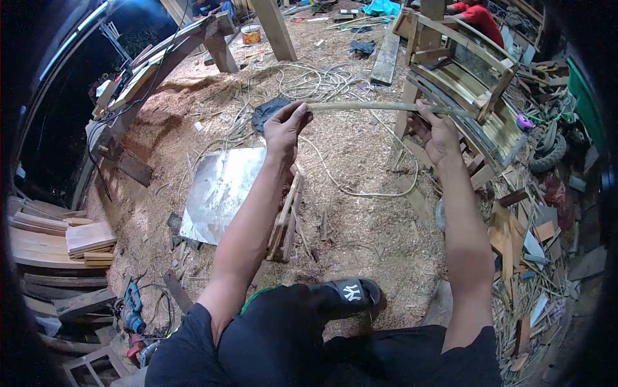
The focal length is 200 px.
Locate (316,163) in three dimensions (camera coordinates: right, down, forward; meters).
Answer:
(0.018, -0.146, 0.789)

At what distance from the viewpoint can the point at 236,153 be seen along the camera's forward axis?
604mm

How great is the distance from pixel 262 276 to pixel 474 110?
871 millimetres

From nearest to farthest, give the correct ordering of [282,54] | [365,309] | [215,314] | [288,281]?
[215,314], [365,309], [288,281], [282,54]

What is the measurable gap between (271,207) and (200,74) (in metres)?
1.91

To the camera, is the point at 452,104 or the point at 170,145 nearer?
the point at 452,104

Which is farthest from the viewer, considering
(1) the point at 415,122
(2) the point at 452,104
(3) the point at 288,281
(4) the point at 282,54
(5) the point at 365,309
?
(4) the point at 282,54

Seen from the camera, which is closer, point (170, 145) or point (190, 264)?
point (190, 264)

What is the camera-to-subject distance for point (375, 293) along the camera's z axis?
0.57 m

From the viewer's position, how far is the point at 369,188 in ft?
2.35

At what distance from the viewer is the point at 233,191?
555 mm

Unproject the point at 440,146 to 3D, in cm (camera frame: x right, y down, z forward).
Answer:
(23.3, -9.5, 29.5)

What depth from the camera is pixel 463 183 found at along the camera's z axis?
0.882ft

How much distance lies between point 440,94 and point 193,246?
1.08 metres

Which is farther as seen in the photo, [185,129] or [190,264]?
[185,129]

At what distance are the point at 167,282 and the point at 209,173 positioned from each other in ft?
1.97

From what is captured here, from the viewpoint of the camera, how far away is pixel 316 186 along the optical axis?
2.463ft

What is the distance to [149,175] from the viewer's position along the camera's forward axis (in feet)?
2.90

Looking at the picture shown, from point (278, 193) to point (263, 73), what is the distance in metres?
1.10

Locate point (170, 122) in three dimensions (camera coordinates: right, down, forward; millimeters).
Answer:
(-935, -504, 983)

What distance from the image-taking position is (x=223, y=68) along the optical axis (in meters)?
1.08

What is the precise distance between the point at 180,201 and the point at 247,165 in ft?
1.82

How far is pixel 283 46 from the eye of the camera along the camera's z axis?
34.96 inches
